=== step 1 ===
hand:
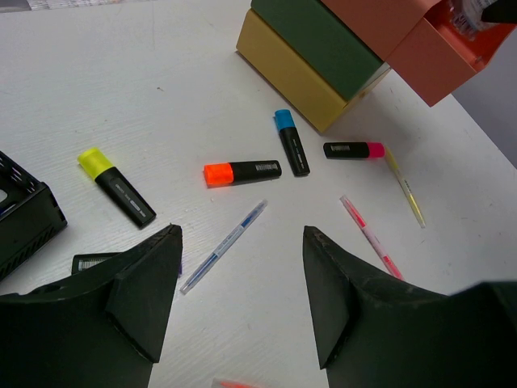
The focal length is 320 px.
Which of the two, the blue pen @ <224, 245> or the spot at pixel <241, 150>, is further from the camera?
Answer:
The spot at pixel <241, 150>.
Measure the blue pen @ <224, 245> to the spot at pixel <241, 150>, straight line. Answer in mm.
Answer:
Around 140 millimeters, point to point.
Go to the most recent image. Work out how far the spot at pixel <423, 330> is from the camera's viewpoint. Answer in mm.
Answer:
The camera is 48 millimeters from the spot at pixel <423, 330>.
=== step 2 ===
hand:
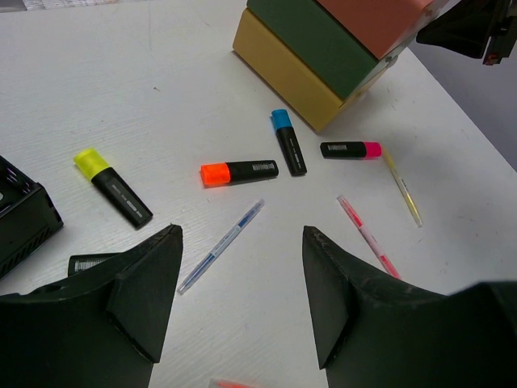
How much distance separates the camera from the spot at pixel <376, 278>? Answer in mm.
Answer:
The spot at pixel <376, 278> sits about 84 millimeters away.
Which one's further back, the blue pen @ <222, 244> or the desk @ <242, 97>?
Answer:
The desk is the more distant one.
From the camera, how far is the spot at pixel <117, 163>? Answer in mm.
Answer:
The depth is 375 millimeters.
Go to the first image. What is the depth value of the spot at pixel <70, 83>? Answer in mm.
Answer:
Estimated at 397 millimeters.
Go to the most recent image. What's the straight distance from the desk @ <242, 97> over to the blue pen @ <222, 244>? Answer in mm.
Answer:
236 millimeters or so.
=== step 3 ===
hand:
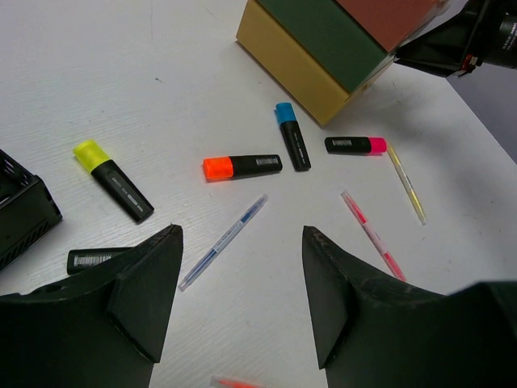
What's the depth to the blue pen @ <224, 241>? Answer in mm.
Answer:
It's roughly 363 millimeters from the lens.
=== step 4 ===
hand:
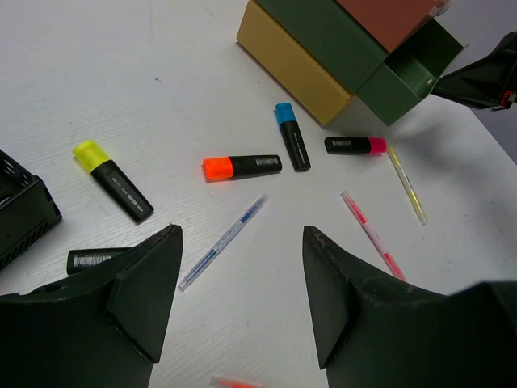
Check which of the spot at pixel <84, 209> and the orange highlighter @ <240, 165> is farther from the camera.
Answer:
The orange highlighter @ <240, 165> is further away.
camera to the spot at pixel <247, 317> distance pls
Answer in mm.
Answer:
Around 343 millimeters.
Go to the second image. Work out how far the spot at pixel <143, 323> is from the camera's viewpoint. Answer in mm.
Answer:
99 millimeters, roughly.
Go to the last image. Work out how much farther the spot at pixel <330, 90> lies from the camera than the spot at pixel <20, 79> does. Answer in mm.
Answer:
The spot at pixel <330, 90> is farther by 78 millimeters.
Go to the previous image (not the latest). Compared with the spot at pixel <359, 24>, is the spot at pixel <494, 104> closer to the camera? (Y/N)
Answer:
N
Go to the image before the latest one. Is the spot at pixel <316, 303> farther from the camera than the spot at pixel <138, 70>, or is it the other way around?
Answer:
I think the spot at pixel <138, 70>.
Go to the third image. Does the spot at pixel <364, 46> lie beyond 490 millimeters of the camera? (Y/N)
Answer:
N
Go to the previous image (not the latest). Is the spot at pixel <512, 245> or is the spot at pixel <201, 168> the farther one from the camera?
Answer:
The spot at pixel <512, 245> is further.
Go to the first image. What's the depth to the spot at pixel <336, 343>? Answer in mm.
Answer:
I'd estimate 87 millimeters.
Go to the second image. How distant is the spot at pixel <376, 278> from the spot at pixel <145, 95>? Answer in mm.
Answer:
Close to 418 millimeters.
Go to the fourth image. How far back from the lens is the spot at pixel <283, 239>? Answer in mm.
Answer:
It's 395 millimeters away.
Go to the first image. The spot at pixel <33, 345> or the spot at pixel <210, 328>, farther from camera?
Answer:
The spot at pixel <210, 328> is further away.
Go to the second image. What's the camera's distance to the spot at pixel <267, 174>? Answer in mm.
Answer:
426 millimeters or so.
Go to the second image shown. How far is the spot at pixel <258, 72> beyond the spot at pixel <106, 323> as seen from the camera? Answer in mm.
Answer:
The spot at pixel <258, 72> is 430 millimeters farther back.
